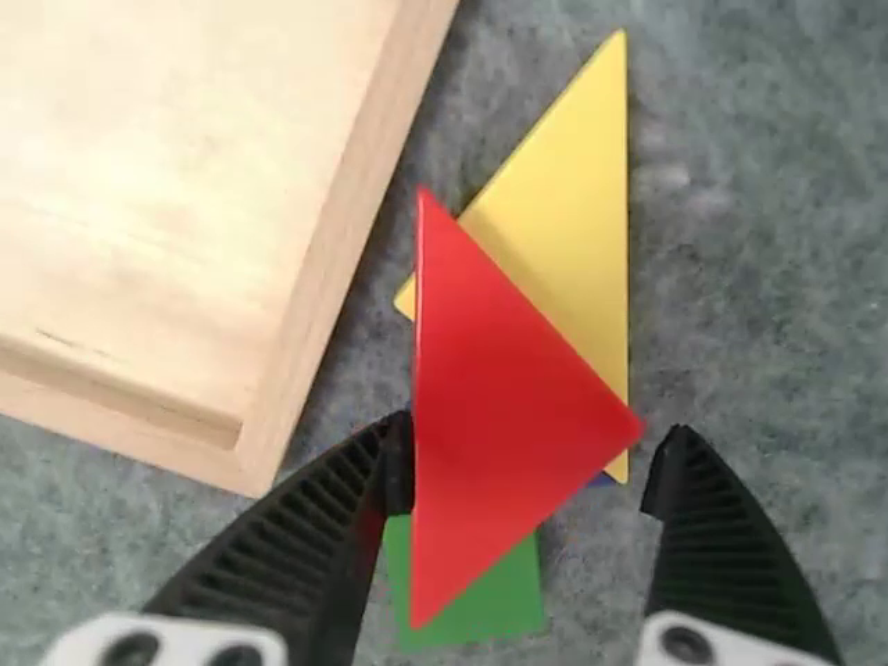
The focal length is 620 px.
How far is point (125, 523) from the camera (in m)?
0.15
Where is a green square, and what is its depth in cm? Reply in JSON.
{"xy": [501, 604], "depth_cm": 15.2}
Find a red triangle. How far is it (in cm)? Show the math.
Pixel: (516, 422)
Edges: (413, 409), (630, 412)
Span in pixels = √((630 - 413)² + (412 - 409)²) = 217 px
Physical span ≈ 4.6 cm
Depth = focal length · physical span / span in pixels = 620 · 4.6 / 217 = 13.1 cm
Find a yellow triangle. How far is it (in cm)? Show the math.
Pixel: (550, 218)
Edges: (461, 216), (626, 215)
Span in pixels = √((626 - 461)² + (216 - 215)²) = 165 px
Physical span ≈ 3.5 cm
Depth = focal length · physical span / span in pixels = 620 · 3.5 / 165 = 13.2 cm
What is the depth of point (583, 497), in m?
0.16
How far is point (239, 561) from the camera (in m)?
0.09
